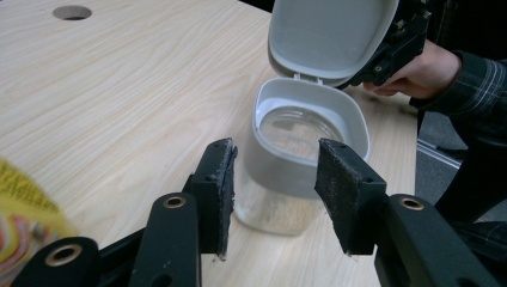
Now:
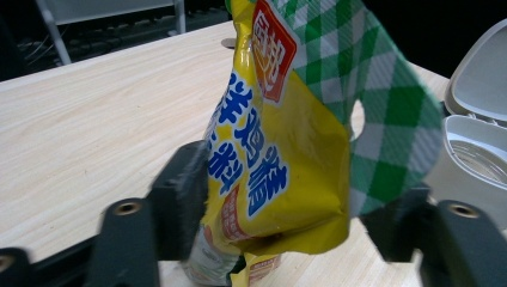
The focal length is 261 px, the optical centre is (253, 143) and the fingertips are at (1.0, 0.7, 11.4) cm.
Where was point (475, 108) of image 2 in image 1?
[298, 66]
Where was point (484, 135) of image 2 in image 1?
[312, 96]
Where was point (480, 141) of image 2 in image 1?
[310, 104]
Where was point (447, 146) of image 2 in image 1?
[254, 122]
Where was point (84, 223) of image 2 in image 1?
out of view
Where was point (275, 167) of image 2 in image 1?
out of view
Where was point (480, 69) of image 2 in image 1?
[291, 18]
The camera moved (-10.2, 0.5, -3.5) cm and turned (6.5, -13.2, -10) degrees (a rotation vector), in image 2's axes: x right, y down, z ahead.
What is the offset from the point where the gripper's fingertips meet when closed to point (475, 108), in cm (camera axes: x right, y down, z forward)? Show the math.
Match in image 1: (298, 66)
Lens distortion: small
With the camera's turn undone = (298, 66) rotated by (-6.5, 13.2, 10) degrees = (373, 107)
Disparity in x = 373 - 475 = -102 px
Pixels from centre = 373 - 253 = 120 px
Depth = (focal length * move right - pixels from centre * move ahead) / disparity = (261 * (-10.2) - 120 * (-3.5)) / (-102) = (-2662.2 - (-420)) / (-102) = -2242.2 / (-102) = 22.0 cm
Right of the camera ~ 18.9 cm
Down from the camera ~ -3.0 cm
Offset = (right, down, depth) - fingertips = (18.9, -3.0, 22.0) - (1.0, 0.7, 11.4) = (17.9, -3.7, 10.6) cm
Is that point where the fingertips would close? no
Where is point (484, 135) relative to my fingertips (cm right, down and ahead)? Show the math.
Match in image 1: (312, 96)
Lens distortion: small
With the camera's turn undone = (312, 96) rotated by (-6.5, 13.2, 10) degrees = (384, 141)
Disparity in x = 384 - 484 = -100 px
Pixels from centre = 384 - 253 = 131 px
Depth = (focal length * move right - pixels from centre * move ahead) / disparity = (261 * (-10.2) - 131 * (-3.5)) / (-100) = (-2662.2 - (-458.5)) / (-100) = -2203.7 / (-100) = 22.0 cm
Right of the camera ~ 19.8 cm
Down from the camera ~ -0.7 cm
Offset = (right, down, depth) - fingertips = (19.8, -0.7, 22.0) - (1.0, 0.7, 11.4) = (18.8, -1.4, 10.6) cm
Is that point where the fingertips would close? no
